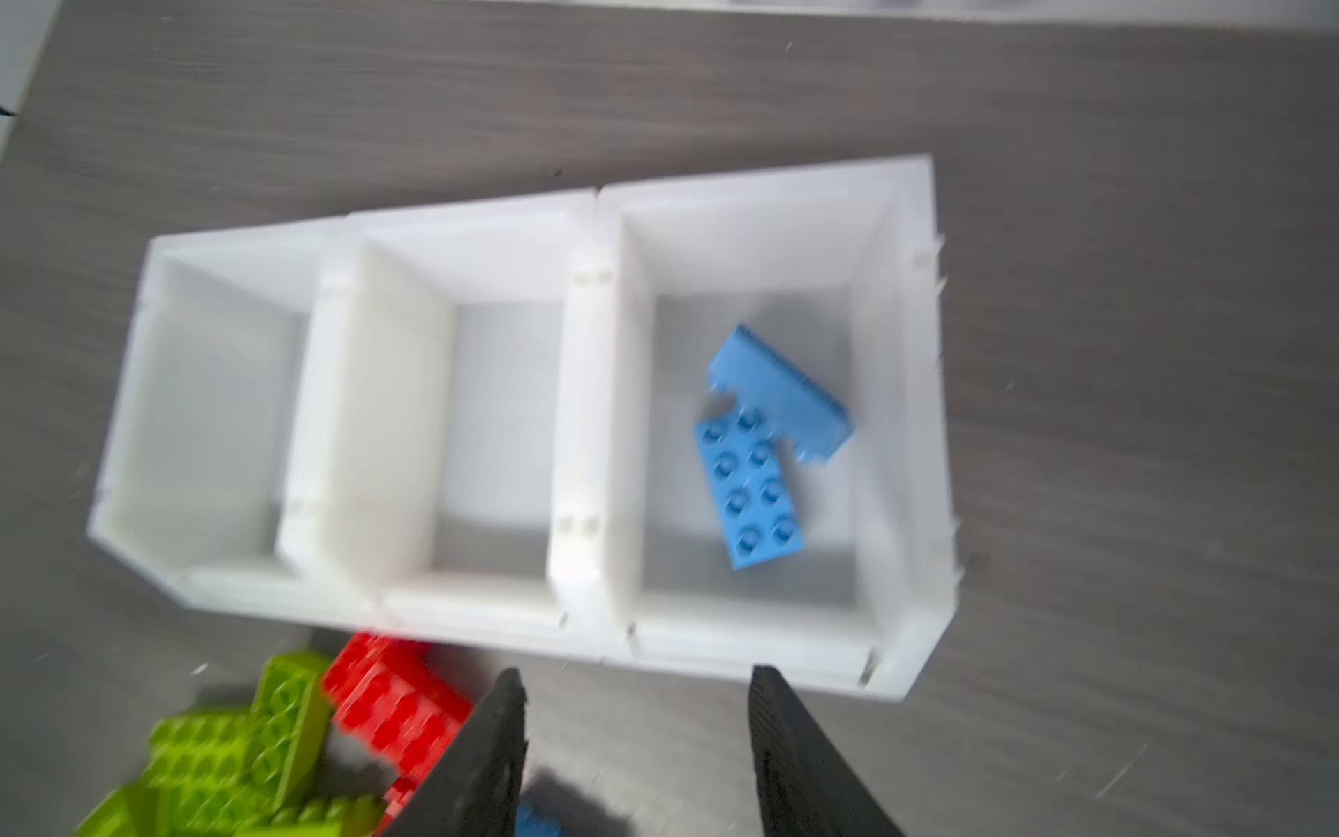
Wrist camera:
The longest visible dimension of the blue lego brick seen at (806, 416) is 6.6 cm.
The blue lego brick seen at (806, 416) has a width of 2.4 cm.
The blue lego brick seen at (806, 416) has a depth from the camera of 20.4 cm.
